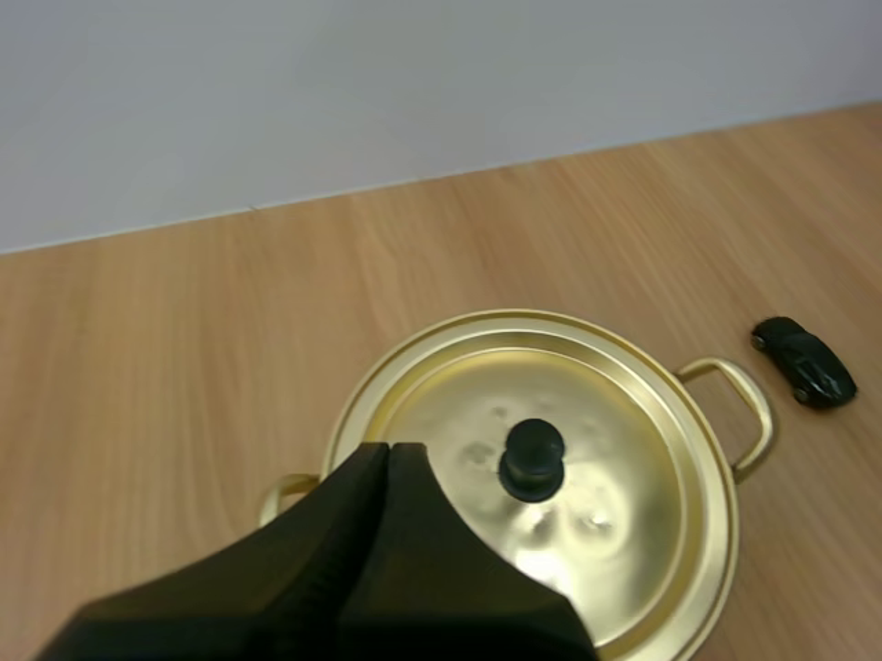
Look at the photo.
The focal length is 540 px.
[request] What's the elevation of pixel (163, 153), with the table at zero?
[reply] Approx. 6.3 cm
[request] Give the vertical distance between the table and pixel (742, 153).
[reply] Approx. 0.0 cm
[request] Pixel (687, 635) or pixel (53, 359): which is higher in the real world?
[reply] Pixel (687, 635)
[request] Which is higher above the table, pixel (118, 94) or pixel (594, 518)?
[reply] Pixel (118, 94)
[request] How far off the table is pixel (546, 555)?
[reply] Approx. 7.5 cm
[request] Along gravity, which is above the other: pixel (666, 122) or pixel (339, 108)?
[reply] Pixel (339, 108)
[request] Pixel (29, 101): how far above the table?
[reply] Approx. 11.1 cm
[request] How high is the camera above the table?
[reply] Approx. 29.1 cm
